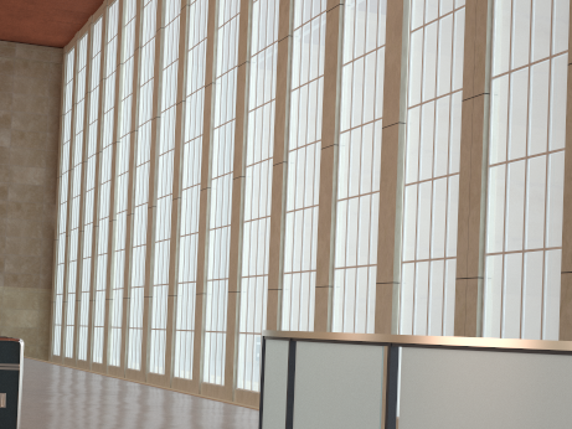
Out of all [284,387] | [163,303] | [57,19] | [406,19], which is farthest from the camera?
[57,19]

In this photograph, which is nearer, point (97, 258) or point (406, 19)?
point (406, 19)

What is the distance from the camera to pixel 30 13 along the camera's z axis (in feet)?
183

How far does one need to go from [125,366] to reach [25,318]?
17.5m

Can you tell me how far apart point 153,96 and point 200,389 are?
13325 mm

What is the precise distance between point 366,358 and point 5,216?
51739 millimetres

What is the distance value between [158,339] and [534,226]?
23.8 meters

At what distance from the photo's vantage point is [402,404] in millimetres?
10823

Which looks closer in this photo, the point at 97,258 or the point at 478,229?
the point at 478,229

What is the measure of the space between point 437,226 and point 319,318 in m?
5.65

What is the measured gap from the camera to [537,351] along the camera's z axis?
9603 mm

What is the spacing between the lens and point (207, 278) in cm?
3607

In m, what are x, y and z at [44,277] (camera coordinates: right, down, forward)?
(-13.57, 3.51, 60.97)

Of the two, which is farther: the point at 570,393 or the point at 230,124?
the point at 230,124

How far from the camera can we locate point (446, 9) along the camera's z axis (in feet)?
75.9

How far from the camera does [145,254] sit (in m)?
43.0

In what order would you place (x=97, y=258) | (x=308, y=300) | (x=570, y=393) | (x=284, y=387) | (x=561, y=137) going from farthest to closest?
(x=97, y=258) → (x=308, y=300) → (x=561, y=137) → (x=284, y=387) → (x=570, y=393)

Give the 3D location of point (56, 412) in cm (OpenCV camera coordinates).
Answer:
(-451, 389, 2121)

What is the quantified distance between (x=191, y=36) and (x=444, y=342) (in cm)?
3082

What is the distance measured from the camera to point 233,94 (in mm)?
35040

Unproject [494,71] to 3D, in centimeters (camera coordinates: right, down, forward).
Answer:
(393, -269, 2124)

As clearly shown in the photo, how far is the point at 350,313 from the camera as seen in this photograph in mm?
26053

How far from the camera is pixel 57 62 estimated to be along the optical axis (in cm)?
6217
